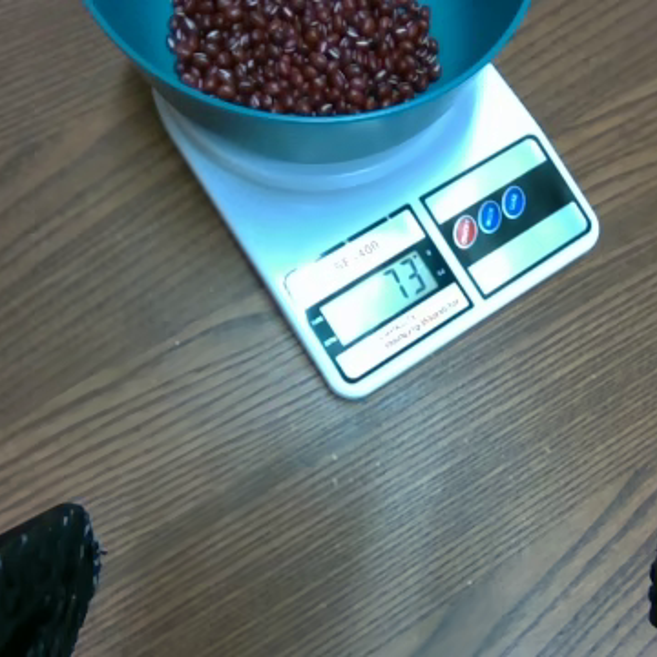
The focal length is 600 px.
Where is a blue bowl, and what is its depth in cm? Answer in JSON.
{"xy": [471, 26], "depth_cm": 25.2}
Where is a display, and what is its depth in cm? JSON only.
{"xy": [404, 283], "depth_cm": 26.6}
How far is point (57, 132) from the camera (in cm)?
28.5
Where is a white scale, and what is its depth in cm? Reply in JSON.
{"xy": [398, 239], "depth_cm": 26.8}
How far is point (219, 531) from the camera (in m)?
0.25
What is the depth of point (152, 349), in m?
0.27
